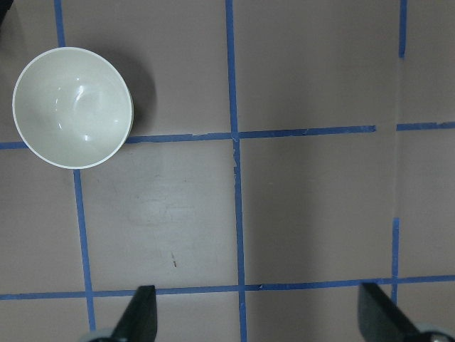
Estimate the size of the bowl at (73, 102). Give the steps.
True span ≈ 15.0 cm
Edge pixels: (30, 149), (113, 66)
Span in pixels = √((113 - 30)² + (149 - 66)²) = 117 px
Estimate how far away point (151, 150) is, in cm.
48.8
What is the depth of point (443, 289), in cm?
51.8
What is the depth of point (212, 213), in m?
0.499
